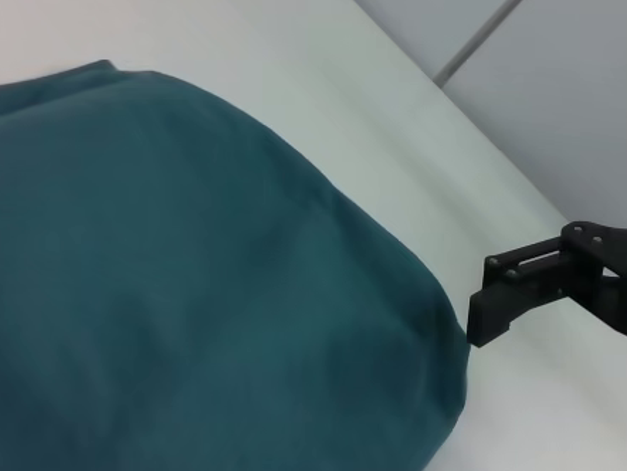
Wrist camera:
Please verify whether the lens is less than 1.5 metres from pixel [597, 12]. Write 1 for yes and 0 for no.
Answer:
1
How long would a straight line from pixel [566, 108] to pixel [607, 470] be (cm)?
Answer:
36.2 centimetres
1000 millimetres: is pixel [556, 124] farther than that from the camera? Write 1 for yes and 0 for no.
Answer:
0
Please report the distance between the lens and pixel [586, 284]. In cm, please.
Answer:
32.5 centimetres
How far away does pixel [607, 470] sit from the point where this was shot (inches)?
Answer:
19.6 inches
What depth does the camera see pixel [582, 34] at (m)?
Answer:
0.732 metres
